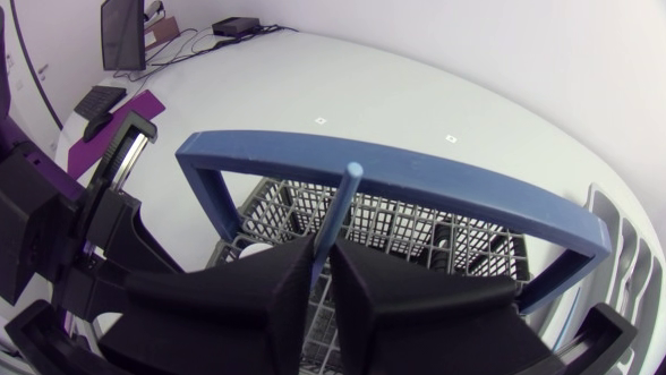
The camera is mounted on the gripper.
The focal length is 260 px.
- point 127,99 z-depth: 62.6 cm
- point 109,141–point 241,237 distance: 62.0 cm
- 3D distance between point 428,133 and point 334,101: 19.4 cm
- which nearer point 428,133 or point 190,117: point 428,133
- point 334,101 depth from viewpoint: 49.2 cm
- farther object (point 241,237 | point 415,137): point 415,137
